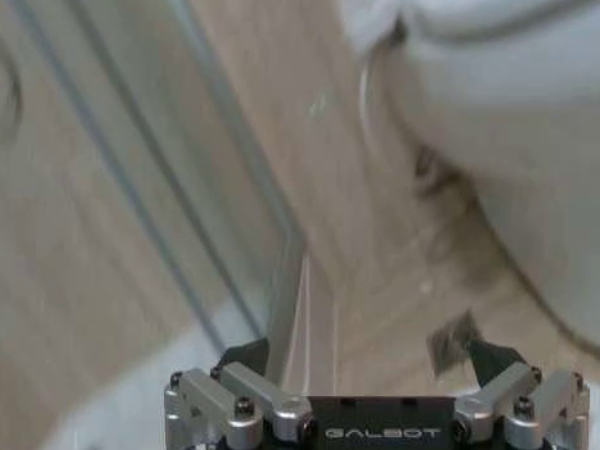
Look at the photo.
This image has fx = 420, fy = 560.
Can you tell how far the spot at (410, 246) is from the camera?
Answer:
1046 millimeters
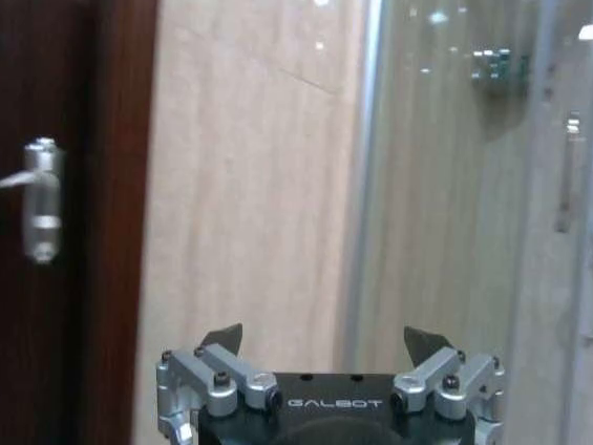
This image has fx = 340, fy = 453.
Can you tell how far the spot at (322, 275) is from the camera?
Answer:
868 millimeters
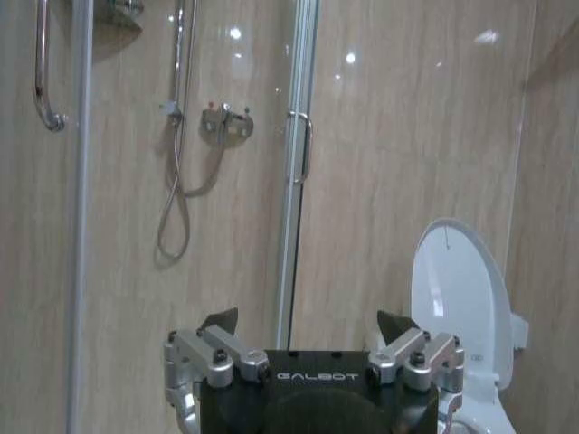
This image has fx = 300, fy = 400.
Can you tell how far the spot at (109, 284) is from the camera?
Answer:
1144 millimeters
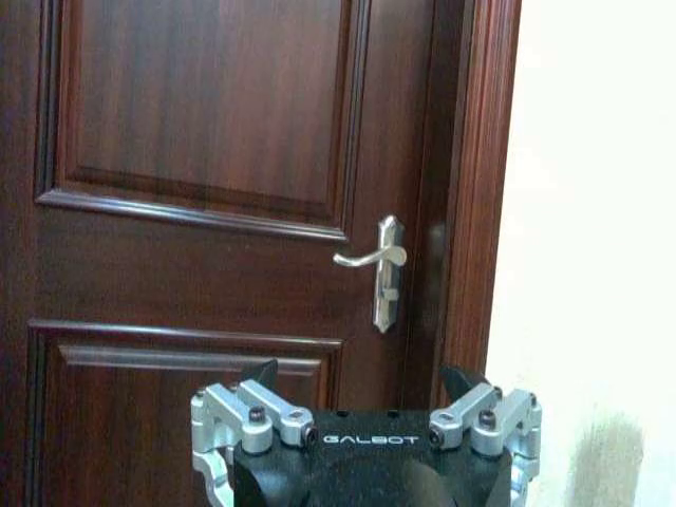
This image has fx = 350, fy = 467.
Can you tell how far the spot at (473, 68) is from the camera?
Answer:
508 millimeters
